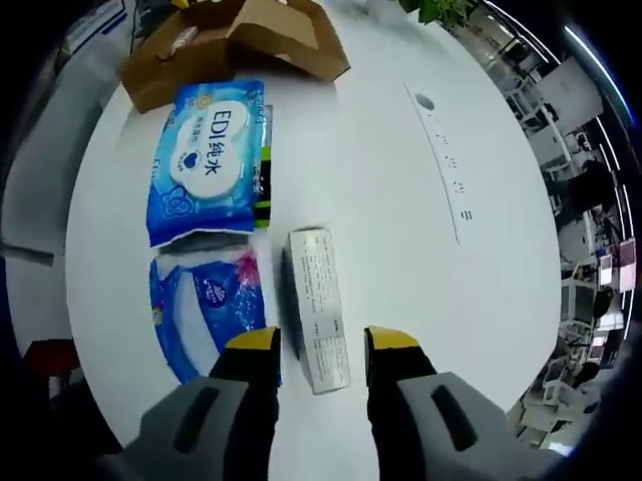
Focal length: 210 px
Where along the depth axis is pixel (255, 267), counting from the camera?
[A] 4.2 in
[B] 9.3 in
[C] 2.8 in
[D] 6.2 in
[D] 6.2 in
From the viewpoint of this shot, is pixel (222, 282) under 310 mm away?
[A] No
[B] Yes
[B] Yes
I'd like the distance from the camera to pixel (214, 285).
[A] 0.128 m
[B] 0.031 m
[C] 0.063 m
[A] 0.128 m
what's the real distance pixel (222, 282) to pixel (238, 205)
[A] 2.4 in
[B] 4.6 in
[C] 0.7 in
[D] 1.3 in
[A] 2.4 in
